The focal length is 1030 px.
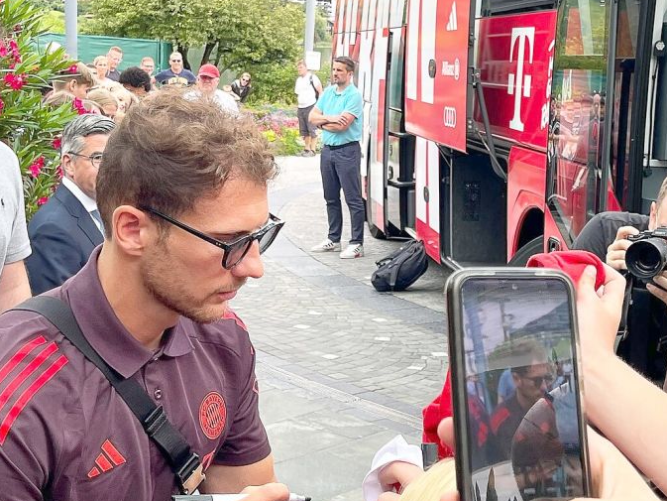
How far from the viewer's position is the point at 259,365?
759 centimetres

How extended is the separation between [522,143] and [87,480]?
552 cm

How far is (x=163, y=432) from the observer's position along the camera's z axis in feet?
7.01

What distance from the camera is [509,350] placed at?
3.83 ft

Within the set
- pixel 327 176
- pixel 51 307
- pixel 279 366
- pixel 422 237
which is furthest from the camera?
pixel 327 176

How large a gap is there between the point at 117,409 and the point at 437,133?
6513 mm

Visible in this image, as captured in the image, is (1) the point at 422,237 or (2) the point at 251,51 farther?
(2) the point at 251,51

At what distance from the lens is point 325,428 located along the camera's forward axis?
20.6 feet

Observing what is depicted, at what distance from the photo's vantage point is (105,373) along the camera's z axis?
2.10 metres

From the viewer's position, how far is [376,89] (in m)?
11.4

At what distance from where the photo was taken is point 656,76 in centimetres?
536

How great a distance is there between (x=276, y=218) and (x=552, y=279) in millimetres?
1365

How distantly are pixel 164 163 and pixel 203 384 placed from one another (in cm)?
50

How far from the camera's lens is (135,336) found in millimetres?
2229

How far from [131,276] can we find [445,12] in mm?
6124

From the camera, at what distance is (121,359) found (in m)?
2.13

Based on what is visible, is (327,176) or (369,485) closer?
(369,485)

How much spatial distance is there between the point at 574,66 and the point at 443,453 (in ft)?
14.5

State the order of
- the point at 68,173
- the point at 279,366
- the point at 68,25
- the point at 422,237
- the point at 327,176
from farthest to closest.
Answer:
1. the point at 68,25
2. the point at 327,176
3. the point at 422,237
4. the point at 279,366
5. the point at 68,173

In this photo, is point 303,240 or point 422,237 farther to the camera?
point 303,240

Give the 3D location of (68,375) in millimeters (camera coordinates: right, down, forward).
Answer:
(-516, 244, 2047)

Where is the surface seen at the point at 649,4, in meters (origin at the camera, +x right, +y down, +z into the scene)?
(1.67, -1.30, 5.36)

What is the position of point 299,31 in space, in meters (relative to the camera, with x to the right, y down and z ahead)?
(-1.29, -8.46, 39.96)
